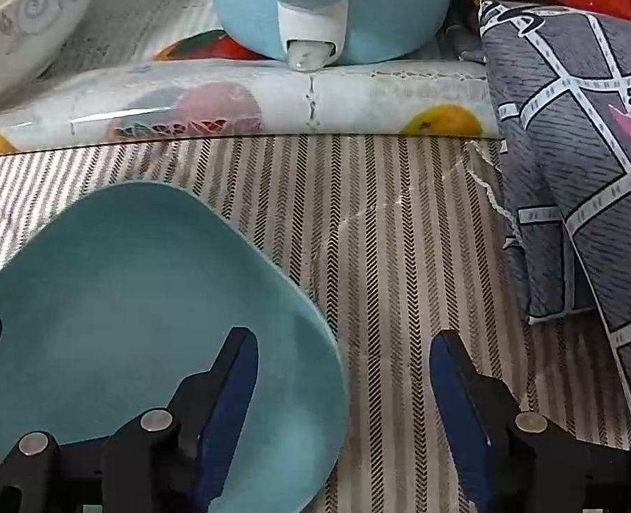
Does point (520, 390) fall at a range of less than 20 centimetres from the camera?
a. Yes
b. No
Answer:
a
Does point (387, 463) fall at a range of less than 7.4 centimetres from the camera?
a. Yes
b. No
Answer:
b
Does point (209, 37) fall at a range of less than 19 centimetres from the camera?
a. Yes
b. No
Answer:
b
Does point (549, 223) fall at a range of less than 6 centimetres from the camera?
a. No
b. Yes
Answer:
a
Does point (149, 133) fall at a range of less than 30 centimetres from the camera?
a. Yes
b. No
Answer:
a
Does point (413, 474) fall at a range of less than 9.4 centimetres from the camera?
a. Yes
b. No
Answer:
b
